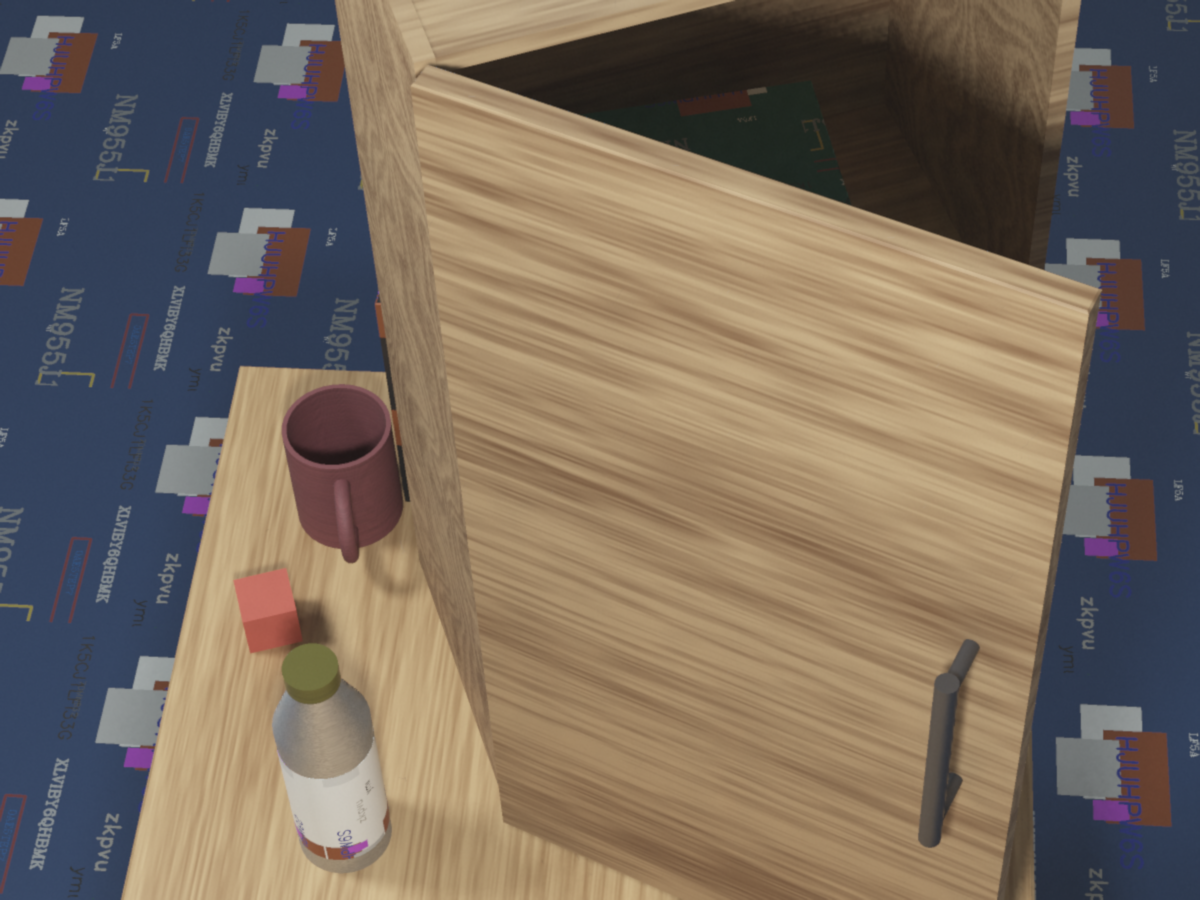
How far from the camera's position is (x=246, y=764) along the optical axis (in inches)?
62.05

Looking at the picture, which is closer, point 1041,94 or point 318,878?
point 1041,94

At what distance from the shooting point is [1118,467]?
8.463ft

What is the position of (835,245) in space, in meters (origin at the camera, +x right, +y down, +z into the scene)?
(0.091, -0.079, 1.040)

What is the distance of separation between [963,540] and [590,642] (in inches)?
10.56

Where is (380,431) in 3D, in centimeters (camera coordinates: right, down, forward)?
(-13.6, -1.1, 166.6)

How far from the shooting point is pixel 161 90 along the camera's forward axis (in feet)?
9.705

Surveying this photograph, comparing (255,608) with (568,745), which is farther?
(255,608)

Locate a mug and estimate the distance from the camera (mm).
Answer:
[348, 490], 1613 mm

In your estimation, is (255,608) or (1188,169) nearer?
(255,608)

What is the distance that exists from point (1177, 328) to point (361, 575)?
1.273m

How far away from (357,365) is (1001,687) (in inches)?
61.47

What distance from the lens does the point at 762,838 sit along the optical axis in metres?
1.411

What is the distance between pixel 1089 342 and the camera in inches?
40.33

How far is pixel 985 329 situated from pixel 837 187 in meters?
0.316

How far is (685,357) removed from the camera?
44.81 inches

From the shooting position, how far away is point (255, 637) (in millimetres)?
1615

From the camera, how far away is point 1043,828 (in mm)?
2334
